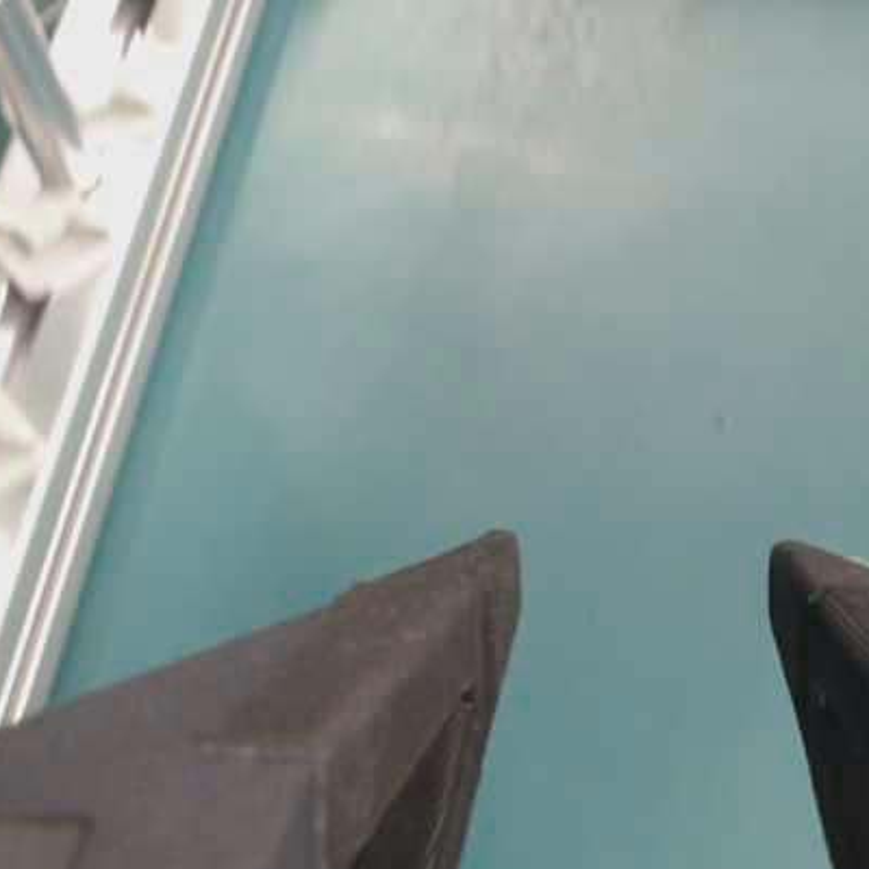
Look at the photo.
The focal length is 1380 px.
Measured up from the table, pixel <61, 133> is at 5 centimetres.
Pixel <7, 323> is 3 centimetres above the table.
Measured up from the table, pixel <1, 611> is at 3 centimetres.
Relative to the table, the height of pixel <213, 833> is 19 centimetres.
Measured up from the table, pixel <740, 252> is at 0 centimetres.
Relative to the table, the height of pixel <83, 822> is 19 centimetres.
